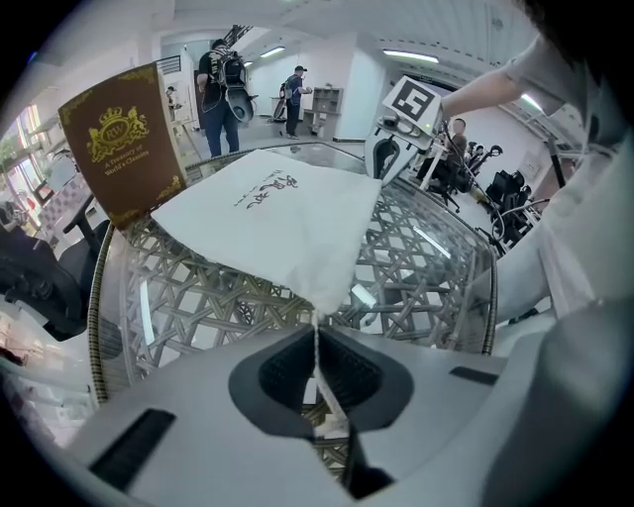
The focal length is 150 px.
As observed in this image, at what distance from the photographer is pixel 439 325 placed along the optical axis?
12.5 cm

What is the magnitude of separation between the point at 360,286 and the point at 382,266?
1.69 inches

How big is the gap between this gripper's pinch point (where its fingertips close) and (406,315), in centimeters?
8.8

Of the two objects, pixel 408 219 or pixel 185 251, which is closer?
pixel 185 251

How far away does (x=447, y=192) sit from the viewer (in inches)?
69.42

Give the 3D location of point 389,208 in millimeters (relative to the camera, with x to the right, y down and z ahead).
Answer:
(137, -82, 255)

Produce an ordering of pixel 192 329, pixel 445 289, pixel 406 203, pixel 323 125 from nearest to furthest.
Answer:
pixel 192 329 < pixel 445 289 < pixel 406 203 < pixel 323 125

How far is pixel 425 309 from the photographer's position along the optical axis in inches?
5.38

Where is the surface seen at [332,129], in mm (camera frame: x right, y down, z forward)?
(412, -3101, 3116)

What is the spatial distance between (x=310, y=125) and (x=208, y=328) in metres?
4.81

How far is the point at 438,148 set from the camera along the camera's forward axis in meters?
1.36

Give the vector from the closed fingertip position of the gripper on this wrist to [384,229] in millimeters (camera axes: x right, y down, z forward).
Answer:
(96, -89, 103)

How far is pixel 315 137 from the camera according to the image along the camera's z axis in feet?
11.09

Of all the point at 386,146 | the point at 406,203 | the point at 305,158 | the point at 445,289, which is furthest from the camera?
the point at 305,158

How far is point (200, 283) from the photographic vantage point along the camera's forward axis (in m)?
0.13

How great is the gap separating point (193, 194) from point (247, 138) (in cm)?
422.8

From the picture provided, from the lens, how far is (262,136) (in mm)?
3160

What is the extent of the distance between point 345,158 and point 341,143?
4.00 metres

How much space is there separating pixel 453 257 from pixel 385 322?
0.588 ft

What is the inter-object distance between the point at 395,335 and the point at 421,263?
107 mm

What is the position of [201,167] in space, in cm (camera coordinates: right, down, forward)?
(-27.3, -20.3, 27.7)

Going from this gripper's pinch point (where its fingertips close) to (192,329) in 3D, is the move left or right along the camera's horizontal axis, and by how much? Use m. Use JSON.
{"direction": "left", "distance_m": 0.116}

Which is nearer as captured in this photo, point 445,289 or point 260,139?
point 445,289

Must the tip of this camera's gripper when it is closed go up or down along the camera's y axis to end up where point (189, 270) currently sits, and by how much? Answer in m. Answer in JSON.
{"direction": "up", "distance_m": 0.033}

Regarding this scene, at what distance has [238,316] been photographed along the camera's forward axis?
0.12 metres

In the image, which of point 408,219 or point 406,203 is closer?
point 408,219

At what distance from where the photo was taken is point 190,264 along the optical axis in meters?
0.14
